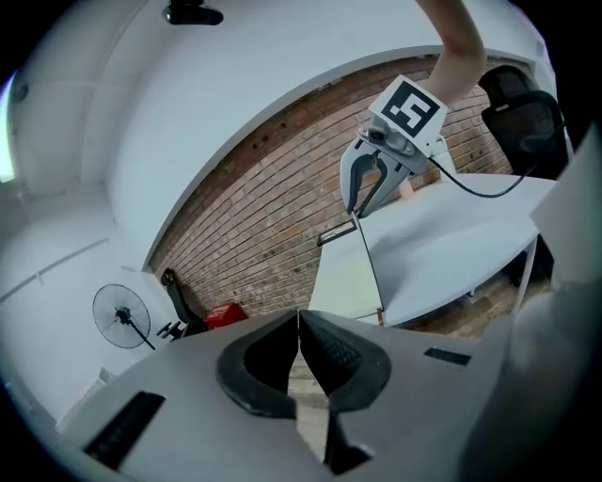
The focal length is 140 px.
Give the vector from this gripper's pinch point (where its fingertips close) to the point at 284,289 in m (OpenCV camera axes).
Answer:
(-0.114, 0.301, 0.898)

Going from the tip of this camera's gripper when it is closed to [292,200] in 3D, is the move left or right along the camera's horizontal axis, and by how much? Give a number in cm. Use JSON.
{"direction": "left", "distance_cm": 4.6}

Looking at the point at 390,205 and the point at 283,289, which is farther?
the point at 283,289

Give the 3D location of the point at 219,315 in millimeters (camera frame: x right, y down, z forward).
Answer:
(-707, 666, 1086)

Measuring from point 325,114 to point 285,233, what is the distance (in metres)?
0.688

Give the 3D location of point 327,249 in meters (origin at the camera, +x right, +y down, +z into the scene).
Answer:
(0.118, 0.032, 0.574)

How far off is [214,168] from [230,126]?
330 millimetres

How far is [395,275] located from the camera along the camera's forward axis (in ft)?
0.836

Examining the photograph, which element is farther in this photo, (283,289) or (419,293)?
(283,289)

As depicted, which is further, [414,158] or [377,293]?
[377,293]

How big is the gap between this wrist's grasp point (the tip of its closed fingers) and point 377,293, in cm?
20.0

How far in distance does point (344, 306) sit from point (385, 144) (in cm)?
28.3

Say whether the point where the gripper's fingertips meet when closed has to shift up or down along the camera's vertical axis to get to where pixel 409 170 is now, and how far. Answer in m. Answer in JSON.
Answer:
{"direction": "up", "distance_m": 0.148}

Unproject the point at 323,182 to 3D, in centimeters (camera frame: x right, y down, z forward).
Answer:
(12.4, -30.5, 69.4)

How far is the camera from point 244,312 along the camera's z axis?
4.076 ft

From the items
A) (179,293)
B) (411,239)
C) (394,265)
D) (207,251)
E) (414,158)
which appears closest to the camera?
(414,158)

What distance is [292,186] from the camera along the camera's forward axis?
0.737 m

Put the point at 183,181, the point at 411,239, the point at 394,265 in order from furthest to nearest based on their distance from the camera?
the point at 183,181 → the point at 411,239 → the point at 394,265

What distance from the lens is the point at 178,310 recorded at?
4.325 ft

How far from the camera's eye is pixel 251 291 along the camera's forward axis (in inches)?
43.33

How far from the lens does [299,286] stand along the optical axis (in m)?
0.969

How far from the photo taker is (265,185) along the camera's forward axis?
765mm

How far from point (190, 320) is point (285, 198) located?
1.740 metres

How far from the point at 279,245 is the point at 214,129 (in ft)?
2.489

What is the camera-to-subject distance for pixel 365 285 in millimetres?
280

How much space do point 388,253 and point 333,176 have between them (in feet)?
1.641

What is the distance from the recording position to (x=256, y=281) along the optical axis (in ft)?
3.428
